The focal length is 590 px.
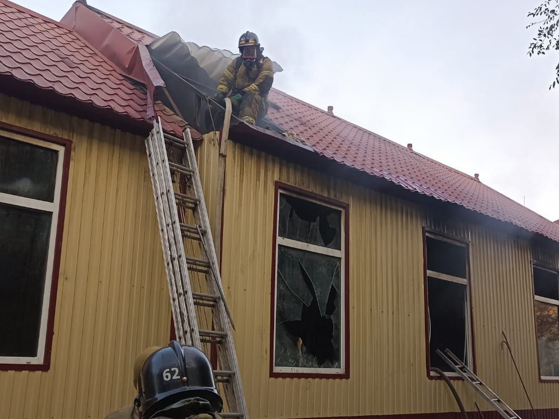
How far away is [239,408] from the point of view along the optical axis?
4.93 metres

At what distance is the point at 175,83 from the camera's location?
7321 millimetres

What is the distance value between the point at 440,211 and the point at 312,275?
3.11 metres

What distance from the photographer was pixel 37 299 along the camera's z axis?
509 cm

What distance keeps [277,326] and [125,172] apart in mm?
2484

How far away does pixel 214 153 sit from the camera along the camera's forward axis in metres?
6.52

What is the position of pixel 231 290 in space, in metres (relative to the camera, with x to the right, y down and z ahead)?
(-0.51, 0.87, 6.34)

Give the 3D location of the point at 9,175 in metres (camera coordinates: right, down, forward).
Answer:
(-2.37, -0.30, 5.19)

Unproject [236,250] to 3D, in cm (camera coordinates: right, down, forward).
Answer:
(-47, 45, 648)

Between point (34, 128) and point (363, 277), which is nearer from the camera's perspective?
point (34, 128)

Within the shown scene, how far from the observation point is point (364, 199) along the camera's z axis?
818 cm

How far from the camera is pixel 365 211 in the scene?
26.7 ft

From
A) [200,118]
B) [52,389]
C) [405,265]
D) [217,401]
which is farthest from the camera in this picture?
[405,265]

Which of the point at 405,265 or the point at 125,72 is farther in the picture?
the point at 405,265

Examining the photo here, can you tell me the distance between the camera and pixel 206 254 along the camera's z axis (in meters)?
5.55

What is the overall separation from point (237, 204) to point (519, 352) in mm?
6644

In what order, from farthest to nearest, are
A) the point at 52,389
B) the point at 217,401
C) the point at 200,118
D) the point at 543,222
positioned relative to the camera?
the point at 543,222 > the point at 200,118 > the point at 52,389 > the point at 217,401

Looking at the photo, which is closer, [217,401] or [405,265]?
[217,401]

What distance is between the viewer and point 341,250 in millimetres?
7721

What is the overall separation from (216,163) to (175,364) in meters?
4.60

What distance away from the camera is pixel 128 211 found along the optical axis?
5785 millimetres

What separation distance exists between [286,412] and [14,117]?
13.6 feet

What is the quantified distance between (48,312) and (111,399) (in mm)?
983
